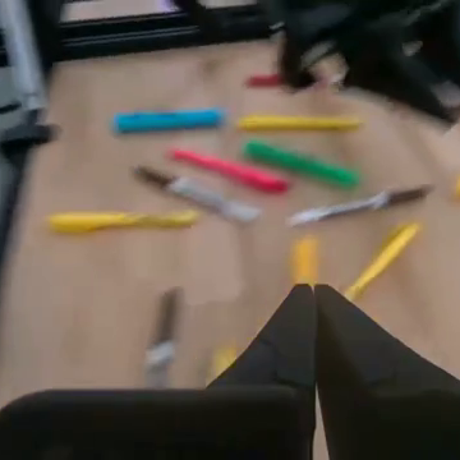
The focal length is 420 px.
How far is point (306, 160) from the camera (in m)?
0.413
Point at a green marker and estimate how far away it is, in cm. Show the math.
Pixel: (261, 152)
Opposite edges: (244, 147), (359, 181)
Apparent size = √((359 - 244)² + (181 - 147)²) = 120 px
True size ≈ 12.2 cm
Depth = focal length × true size / apparent size = 420 × 12.2 / 120 = 42.7 cm
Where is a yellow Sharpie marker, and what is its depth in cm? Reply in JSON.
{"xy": [406, 231], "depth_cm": 36.5}
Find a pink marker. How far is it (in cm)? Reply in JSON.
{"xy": [256, 178], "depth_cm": 40.4}
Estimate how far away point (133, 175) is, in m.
0.420
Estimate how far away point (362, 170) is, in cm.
42.6
